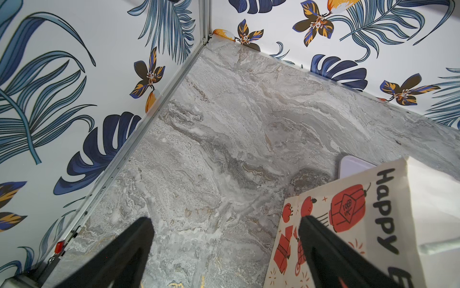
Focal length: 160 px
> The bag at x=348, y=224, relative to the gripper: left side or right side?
right
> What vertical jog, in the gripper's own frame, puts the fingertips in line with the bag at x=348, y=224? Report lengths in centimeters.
6.9 down
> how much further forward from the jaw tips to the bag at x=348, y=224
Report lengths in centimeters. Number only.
5.0
